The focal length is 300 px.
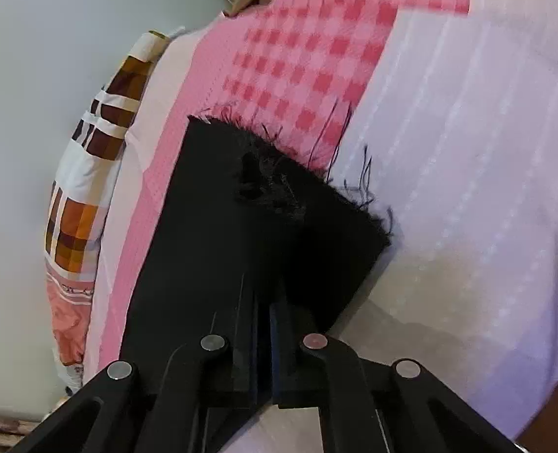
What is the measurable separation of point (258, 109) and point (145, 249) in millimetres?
230

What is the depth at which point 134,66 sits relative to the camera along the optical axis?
0.464 metres

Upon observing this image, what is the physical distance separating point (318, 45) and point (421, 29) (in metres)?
0.073

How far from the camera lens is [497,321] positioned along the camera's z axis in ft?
0.272

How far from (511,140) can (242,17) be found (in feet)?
0.945

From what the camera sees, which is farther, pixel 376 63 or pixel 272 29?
pixel 272 29

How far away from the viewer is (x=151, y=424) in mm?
48

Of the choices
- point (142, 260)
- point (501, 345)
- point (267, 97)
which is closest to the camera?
point (501, 345)

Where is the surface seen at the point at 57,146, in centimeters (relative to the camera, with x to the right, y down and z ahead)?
(-52.0, -18.1, 55.3)

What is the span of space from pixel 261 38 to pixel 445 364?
257mm

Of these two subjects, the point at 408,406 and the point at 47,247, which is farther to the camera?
the point at 47,247

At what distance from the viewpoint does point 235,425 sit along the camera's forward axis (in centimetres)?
17.2

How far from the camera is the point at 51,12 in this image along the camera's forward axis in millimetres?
389

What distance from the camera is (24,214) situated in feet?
1.862

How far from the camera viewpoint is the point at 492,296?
8.6 centimetres

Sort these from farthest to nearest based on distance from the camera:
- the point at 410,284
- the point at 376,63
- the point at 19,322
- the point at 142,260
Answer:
the point at 19,322
the point at 142,260
the point at 376,63
the point at 410,284

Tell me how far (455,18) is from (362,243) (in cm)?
11.9

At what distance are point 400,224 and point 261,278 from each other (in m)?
0.061

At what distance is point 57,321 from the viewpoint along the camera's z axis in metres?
0.626

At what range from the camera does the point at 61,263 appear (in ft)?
1.791

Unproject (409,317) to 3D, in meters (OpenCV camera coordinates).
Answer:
(0.052, 0.037, 0.109)

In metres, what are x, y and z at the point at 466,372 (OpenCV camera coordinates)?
(0.070, 0.056, 0.087)

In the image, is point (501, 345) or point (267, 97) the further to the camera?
point (267, 97)
